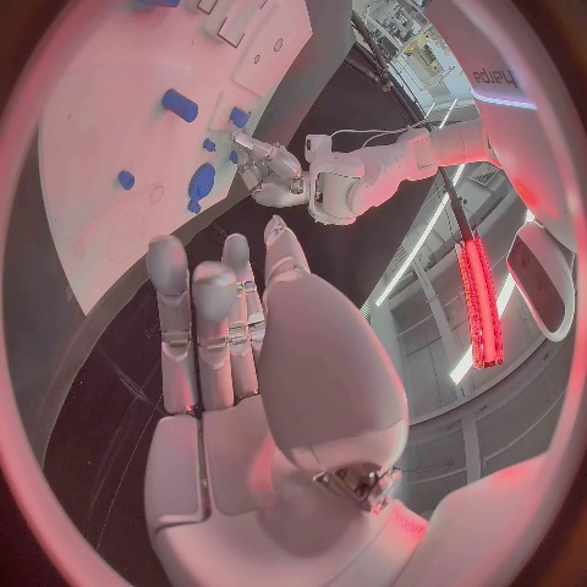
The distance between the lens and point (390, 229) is 1.08 meters.
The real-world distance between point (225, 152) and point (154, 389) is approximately 0.72 meters.
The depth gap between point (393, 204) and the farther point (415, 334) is 1.17 meters.
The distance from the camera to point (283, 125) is 0.43 meters.
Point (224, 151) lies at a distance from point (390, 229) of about 1.23 meters.
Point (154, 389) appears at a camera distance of 0.49 meters.
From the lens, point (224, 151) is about 0.26 meters away.
